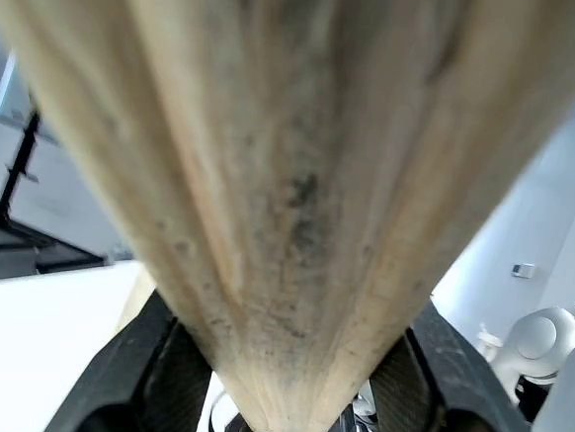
Which is more close to camera, pixel (386, 352) or pixel (154, 216)?
pixel (154, 216)
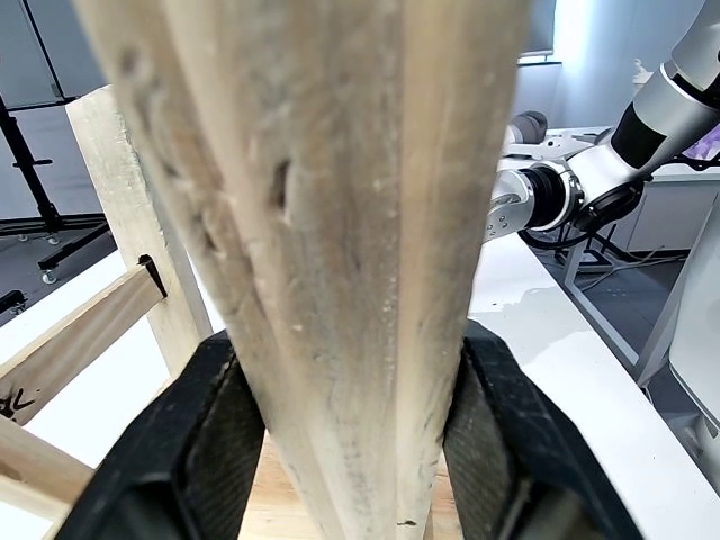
Which is more close to camera, pixel (557, 334) or pixel (271, 407)?
pixel (271, 407)
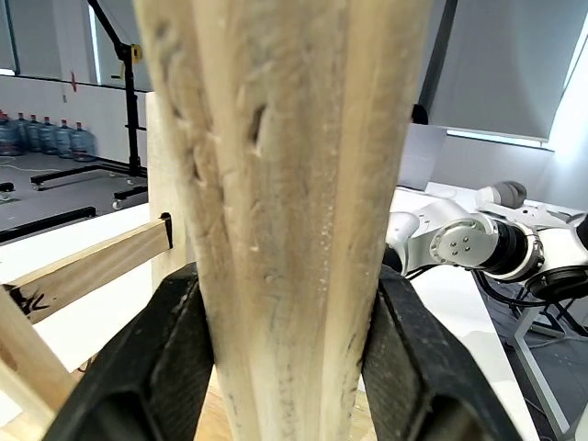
Which is more close to camera, pixel (155, 215) or pixel (252, 344)?
pixel (252, 344)
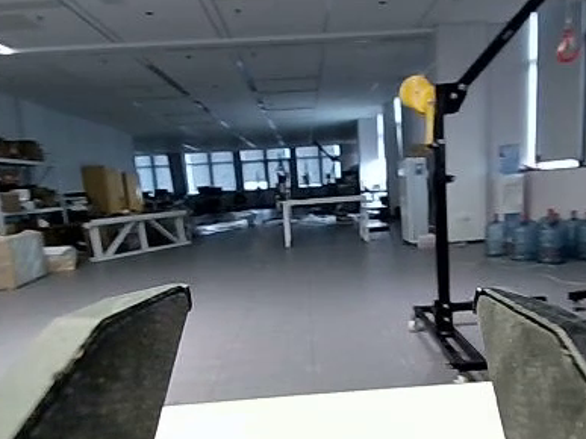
Which is more close to camera, pixel (61, 347) or pixel (485, 433)?
pixel (61, 347)
